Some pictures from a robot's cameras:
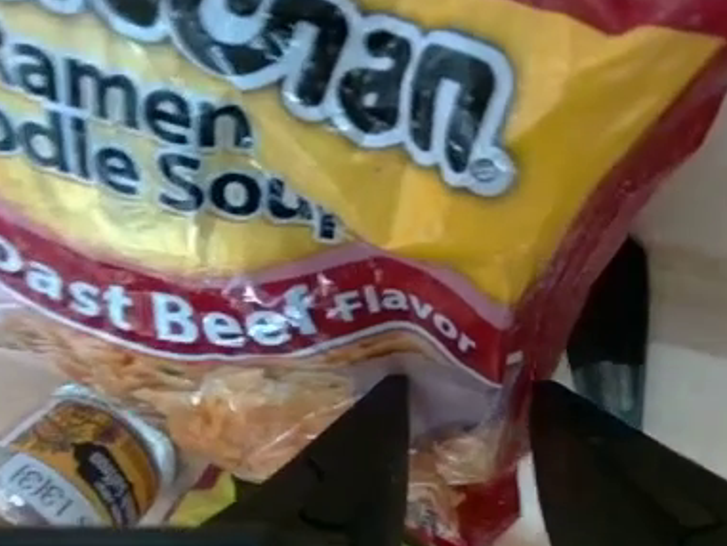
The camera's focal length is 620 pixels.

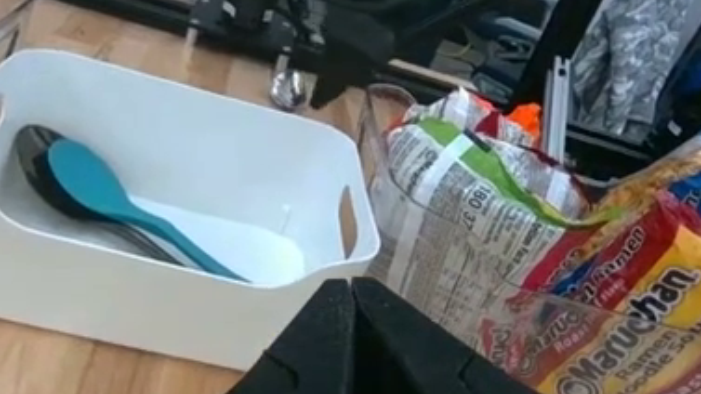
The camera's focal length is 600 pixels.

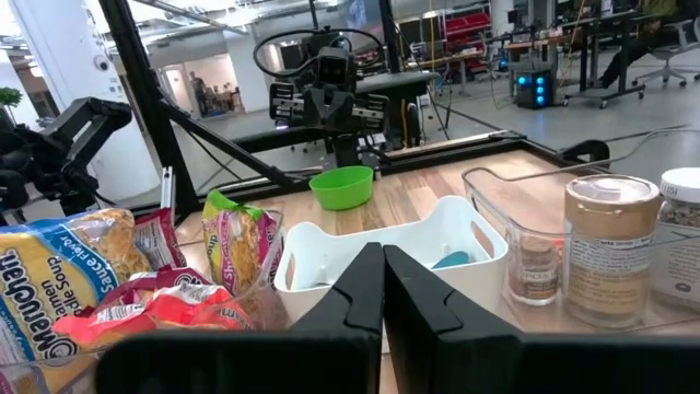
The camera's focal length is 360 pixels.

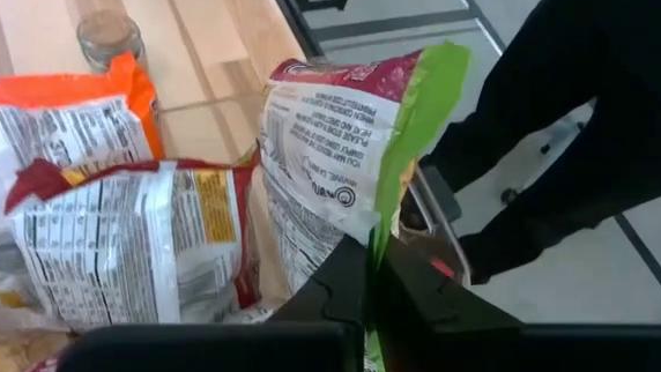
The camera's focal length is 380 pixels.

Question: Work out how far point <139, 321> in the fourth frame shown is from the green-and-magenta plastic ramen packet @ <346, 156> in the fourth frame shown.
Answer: roughly 15 centimeters

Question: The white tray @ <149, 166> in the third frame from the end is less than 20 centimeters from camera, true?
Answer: no

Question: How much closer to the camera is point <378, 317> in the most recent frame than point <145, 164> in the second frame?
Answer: 29 centimeters

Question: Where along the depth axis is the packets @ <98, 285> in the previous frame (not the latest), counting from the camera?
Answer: roughly 31 centimeters

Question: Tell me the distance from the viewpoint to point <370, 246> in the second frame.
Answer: roughly 28 centimeters

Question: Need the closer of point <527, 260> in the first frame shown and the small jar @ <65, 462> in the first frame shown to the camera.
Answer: point <527, 260> in the first frame shown

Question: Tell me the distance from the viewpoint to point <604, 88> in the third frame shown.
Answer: roughly 424 centimeters

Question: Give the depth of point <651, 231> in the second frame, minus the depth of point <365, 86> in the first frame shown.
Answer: 22 centimeters

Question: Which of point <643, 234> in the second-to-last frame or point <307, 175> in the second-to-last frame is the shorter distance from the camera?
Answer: point <643, 234> in the second-to-last frame

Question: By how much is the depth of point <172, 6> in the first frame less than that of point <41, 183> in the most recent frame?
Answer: 9 centimeters

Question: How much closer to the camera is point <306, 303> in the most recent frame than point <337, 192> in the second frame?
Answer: 29 centimeters

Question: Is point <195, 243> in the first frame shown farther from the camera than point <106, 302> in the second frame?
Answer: no

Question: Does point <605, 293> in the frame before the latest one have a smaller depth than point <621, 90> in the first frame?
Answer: no

